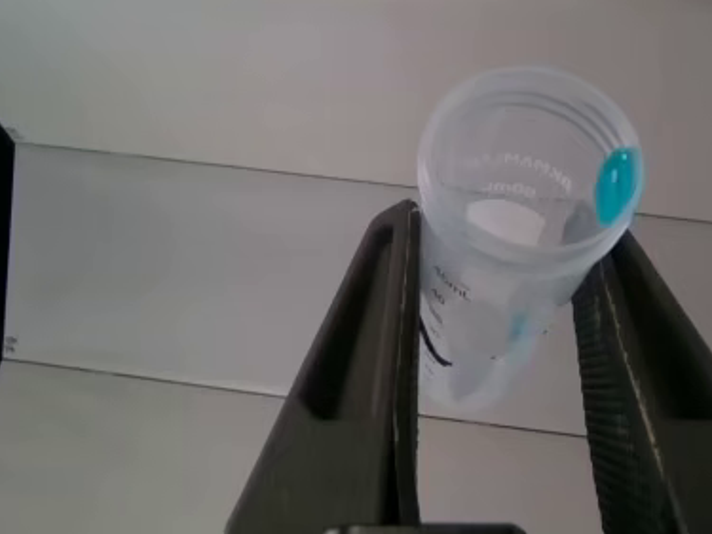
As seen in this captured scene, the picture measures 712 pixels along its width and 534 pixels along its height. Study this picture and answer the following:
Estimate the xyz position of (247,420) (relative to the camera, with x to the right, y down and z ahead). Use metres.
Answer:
(-0.191, 0.279, 1.154)

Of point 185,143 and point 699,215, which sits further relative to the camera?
point 185,143

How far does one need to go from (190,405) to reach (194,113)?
52.6 cm

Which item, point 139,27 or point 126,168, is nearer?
point 139,27

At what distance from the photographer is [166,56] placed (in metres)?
0.934

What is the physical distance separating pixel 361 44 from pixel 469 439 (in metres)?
0.675

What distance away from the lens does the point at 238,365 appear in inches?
45.72

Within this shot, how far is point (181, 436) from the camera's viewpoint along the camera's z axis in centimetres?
117.5

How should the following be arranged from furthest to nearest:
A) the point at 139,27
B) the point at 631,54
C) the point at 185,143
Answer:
the point at 185,143, the point at 139,27, the point at 631,54

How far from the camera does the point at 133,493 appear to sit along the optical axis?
1.181m

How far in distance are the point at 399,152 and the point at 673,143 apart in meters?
0.421

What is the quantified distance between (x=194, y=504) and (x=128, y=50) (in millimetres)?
779

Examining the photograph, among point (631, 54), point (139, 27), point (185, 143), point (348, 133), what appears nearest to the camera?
point (631, 54)

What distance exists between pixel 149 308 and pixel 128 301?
1.69 inches

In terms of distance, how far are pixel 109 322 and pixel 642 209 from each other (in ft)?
3.219

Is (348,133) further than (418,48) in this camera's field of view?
Yes

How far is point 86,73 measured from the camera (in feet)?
3.294

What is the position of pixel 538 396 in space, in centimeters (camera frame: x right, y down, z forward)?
(31.7, 22.4, 104.1)

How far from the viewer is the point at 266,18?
2.724 feet

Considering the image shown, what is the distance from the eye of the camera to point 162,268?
3.866ft

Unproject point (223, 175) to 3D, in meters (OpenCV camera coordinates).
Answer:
(-0.234, -0.165, 1.137)

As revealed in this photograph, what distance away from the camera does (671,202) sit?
946 millimetres

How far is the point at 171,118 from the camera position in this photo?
105.2 cm
